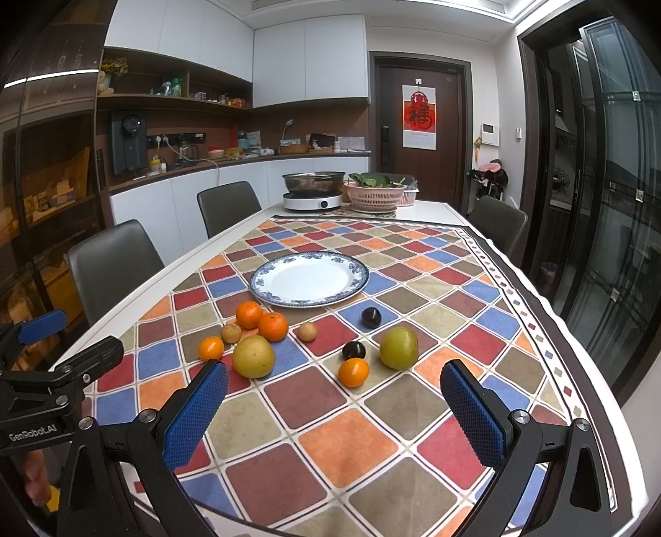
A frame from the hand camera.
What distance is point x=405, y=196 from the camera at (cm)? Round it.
About 109 centimetres from the camera.
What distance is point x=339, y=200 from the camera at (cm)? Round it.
About 103 centimetres from the camera.
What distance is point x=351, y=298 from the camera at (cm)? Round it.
About 42 centimetres from the camera.
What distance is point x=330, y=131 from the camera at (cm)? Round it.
About 216 centimetres from the camera.
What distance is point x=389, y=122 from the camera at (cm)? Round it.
About 220 centimetres from the camera.
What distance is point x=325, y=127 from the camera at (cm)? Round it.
About 215 centimetres from the camera.
